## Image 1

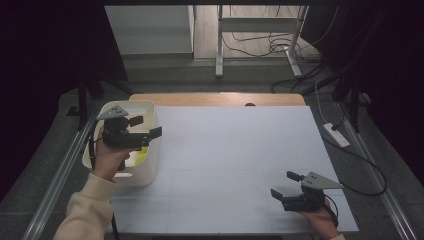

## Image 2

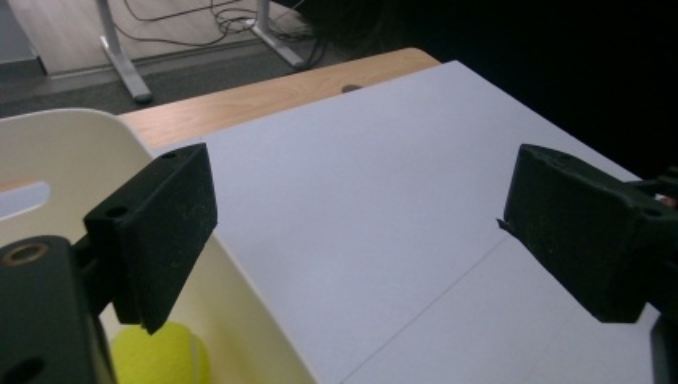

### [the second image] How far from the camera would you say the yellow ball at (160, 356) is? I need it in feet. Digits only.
0.7

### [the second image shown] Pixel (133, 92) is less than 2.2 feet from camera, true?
no

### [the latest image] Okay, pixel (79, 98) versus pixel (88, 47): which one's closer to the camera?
pixel (79, 98)

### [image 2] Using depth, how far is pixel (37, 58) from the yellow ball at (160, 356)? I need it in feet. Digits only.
5.6

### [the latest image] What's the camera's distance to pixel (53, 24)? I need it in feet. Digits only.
5.6

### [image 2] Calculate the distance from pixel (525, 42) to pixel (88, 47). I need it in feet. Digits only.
6.2

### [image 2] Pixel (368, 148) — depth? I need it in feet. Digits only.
1.5

